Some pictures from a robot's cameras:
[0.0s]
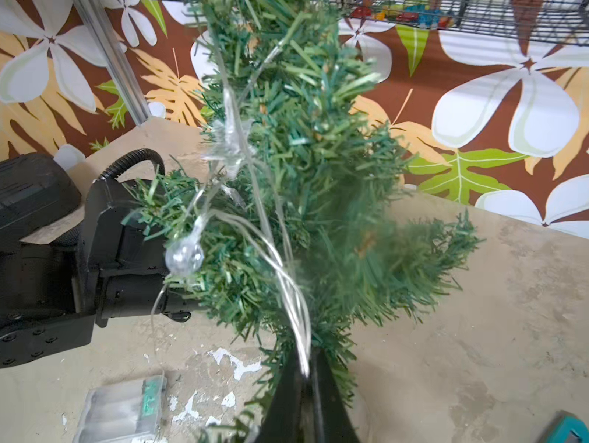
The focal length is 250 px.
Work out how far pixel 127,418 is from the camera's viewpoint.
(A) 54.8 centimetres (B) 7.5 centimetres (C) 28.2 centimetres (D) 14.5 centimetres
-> (C)
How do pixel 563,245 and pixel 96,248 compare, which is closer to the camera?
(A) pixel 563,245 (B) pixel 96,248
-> (B)
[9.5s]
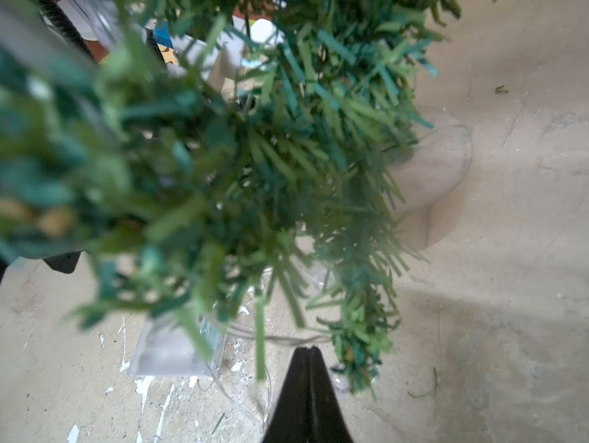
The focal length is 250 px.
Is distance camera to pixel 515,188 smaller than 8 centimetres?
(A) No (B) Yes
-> (A)
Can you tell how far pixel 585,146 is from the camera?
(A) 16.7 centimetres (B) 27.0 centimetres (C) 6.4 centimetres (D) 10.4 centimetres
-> (A)
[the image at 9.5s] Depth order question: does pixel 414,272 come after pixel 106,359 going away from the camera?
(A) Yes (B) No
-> (B)
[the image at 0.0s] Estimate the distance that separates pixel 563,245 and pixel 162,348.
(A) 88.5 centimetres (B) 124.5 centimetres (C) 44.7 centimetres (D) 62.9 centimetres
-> (D)
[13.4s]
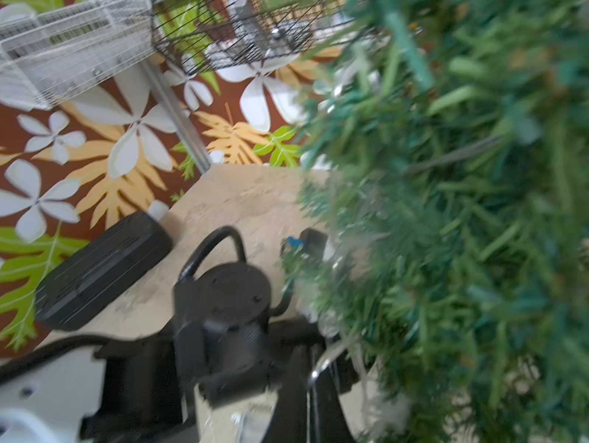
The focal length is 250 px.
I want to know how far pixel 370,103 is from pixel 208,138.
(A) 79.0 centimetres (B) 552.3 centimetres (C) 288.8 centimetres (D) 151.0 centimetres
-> (A)
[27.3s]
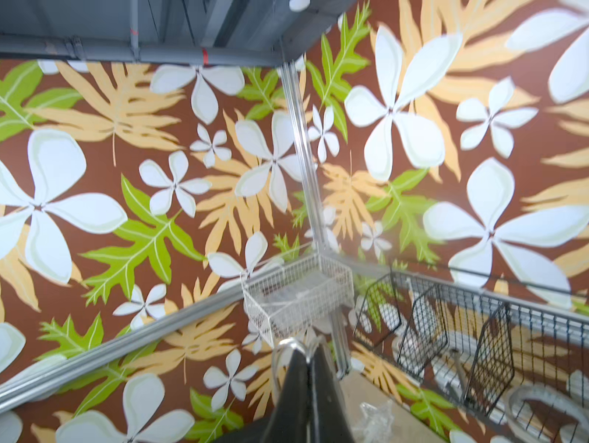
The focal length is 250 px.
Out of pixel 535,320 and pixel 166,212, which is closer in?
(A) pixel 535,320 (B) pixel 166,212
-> (A)
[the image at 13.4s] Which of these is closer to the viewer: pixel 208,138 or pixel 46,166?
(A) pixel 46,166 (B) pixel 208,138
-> (A)
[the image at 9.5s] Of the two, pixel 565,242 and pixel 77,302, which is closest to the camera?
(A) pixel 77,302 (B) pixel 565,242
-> (B)
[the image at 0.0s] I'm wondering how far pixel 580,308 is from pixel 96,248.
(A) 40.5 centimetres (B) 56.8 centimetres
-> (B)
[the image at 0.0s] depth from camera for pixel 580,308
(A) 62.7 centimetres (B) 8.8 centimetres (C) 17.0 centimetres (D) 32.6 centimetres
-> (D)
